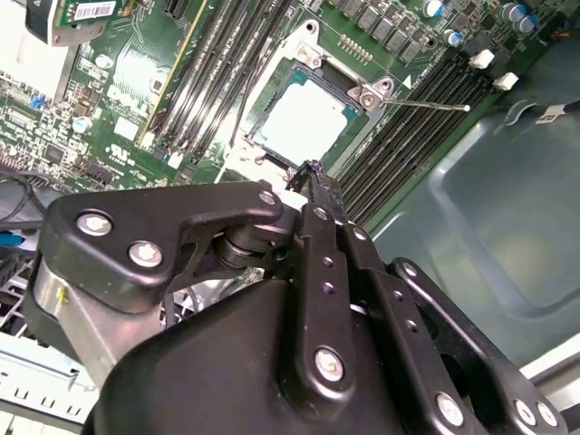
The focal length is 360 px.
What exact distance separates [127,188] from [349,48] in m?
0.180

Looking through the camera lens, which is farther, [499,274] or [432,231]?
[432,231]

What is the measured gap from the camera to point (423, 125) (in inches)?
9.06

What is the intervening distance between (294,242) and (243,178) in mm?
152

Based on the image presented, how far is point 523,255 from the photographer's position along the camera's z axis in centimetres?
16.1

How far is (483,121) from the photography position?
0.749ft

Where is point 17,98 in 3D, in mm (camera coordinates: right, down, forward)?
(-173, -74, 227)

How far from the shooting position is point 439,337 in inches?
4.24

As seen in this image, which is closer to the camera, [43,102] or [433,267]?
[433,267]

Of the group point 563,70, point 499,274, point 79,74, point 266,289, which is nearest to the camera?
point 266,289

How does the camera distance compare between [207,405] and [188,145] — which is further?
[188,145]

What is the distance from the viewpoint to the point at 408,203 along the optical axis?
25.5cm

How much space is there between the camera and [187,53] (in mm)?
191

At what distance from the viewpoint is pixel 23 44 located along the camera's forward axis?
20.2cm

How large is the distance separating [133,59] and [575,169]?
0.785 ft

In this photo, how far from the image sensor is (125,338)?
6.8 cm

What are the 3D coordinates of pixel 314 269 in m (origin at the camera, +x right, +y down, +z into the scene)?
(0.007, 0.014, 0.090)

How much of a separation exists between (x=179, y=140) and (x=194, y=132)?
1.1 cm

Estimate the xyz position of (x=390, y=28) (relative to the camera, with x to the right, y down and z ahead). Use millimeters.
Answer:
(56, -103, 198)

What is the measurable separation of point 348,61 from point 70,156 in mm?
198

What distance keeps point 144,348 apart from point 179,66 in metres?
0.169

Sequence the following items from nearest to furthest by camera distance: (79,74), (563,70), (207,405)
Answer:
(207,405) → (563,70) → (79,74)

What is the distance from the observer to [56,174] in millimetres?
256
